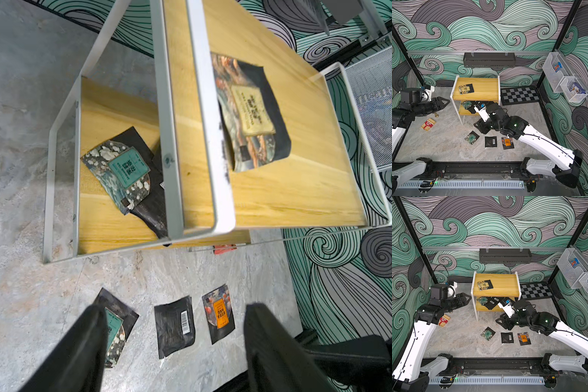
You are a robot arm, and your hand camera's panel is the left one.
how to center the jaws on the black barcode sachet at (x=174, y=325)? left or right, up or down, how much

0.002m left and 0.365m down

how far do I still have to push forward to be even with the black barcode sachet at (x=174, y=325)

approximately 0.240m

In tool terms, how much left/right and up/down until the tool tip points at the yellow-label tea bag at (x=253, y=114)?

0.057m right and 0.039m up

Tell me the gap between the fingertips and the teal tea bag at (x=125, y=173).

approximately 0.221m

